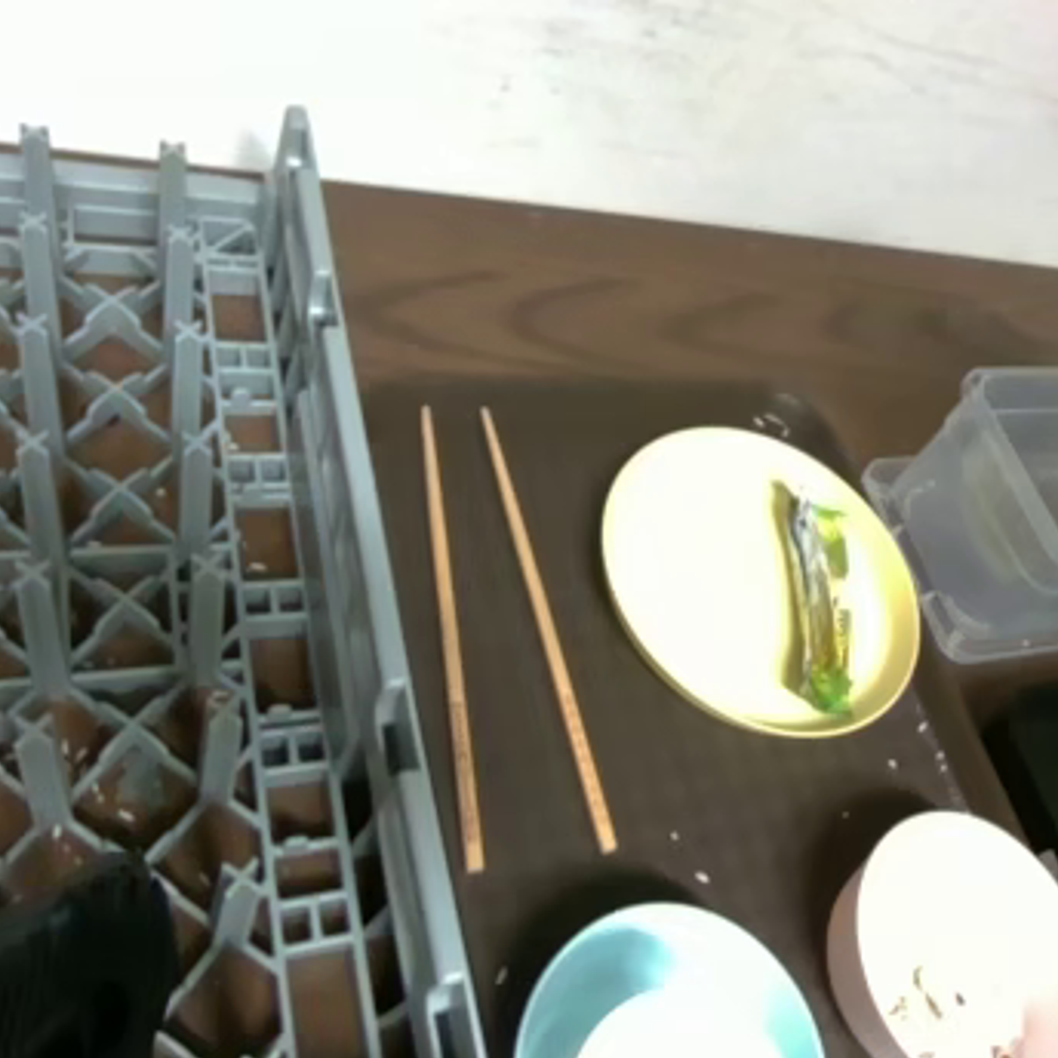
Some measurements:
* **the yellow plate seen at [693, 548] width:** 18.4 cm
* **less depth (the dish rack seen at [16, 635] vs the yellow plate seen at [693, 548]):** The dish rack
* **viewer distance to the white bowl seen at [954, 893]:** 46.0 cm
